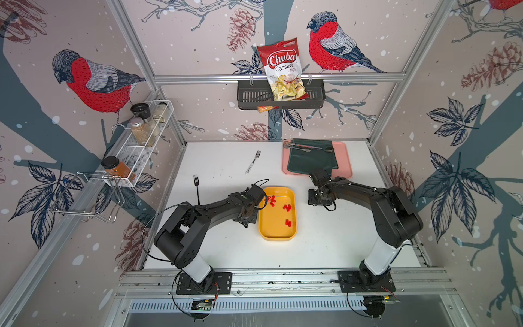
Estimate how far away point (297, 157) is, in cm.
115.2
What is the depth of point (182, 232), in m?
0.484
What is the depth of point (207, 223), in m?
0.464
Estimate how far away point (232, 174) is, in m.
1.077
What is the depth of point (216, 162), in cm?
112.0
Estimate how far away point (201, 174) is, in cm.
106.8
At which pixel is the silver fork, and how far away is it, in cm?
(259, 153), 116.2 cm
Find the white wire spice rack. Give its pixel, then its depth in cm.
(140, 141), 75.0 cm
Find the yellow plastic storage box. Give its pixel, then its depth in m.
(278, 221), 0.897 m
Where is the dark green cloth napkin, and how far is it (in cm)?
(300, 161), 112.8 cm
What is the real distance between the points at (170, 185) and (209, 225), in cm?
74.2
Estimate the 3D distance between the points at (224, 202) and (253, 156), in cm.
58.1
